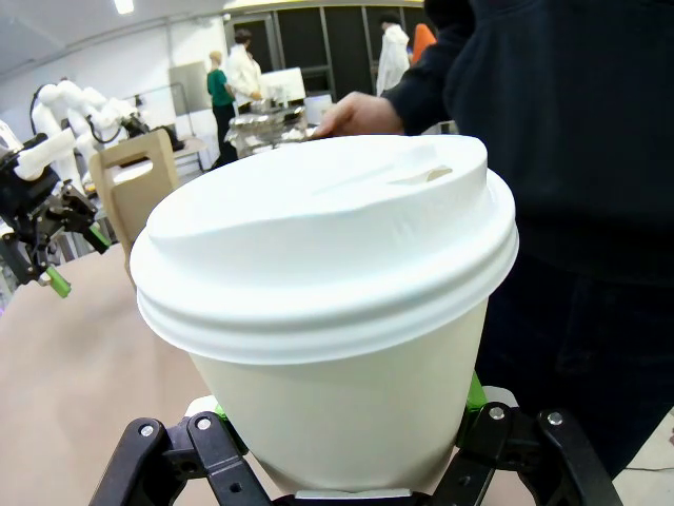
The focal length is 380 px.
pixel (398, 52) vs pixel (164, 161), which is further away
pixel (398, 52)
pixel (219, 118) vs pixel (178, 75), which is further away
pixel (178, 75)
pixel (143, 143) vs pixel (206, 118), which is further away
pixel (206, 118)
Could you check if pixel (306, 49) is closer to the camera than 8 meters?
yes
